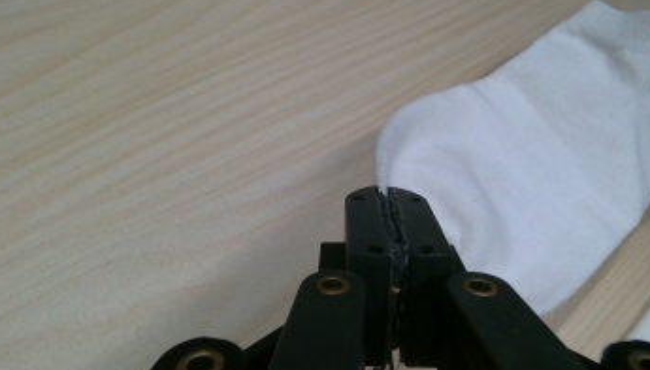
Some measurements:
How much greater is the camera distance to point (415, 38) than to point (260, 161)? ~1.9 in.
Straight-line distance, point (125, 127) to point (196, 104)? ~1.1 in.
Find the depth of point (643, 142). ~7.0 in.
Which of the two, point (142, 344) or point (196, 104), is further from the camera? Point (196, 104).
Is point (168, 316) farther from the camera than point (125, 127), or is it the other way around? Point (125, 127).
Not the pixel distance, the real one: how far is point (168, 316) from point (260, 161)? ~2.5 in.
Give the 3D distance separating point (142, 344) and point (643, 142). ~8.6 in.
